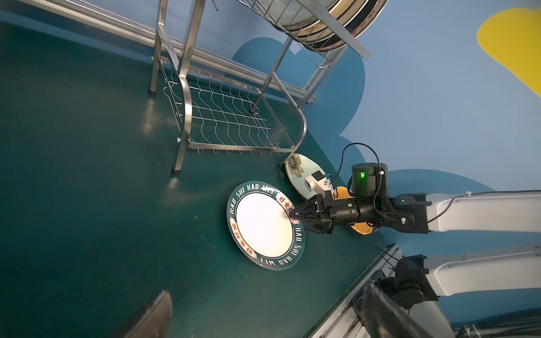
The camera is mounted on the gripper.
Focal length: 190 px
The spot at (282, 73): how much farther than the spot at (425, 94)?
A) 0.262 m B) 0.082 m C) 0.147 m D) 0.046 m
C) 0.147 m
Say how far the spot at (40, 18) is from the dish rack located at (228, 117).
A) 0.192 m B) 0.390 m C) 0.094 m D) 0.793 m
B) 0.390 m
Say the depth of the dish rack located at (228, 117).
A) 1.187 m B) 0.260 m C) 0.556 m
C) 0.556 m
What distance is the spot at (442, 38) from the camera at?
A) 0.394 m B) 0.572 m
B) 0.572 m
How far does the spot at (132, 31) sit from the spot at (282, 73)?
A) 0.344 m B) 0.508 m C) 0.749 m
B) 0.508 m
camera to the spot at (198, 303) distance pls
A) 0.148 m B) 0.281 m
B) 0.281 m
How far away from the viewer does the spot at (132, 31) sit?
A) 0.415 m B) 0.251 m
A) 0.415 m
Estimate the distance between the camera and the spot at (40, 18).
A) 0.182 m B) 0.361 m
B) 0.361 m
